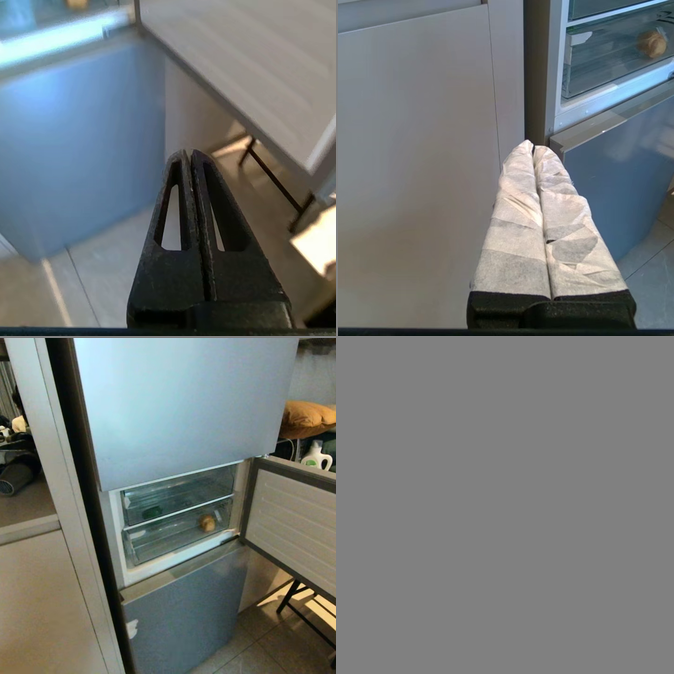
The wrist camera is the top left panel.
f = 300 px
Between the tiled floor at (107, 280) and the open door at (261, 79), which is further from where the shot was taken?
The tiled floor.

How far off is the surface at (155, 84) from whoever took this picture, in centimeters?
89.0 cm.

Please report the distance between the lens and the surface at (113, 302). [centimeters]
115.0 cm.

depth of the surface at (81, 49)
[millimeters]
736 mm.

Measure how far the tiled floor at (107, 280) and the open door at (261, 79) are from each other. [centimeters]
101.8 cm.

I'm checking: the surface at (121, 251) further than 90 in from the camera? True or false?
False.

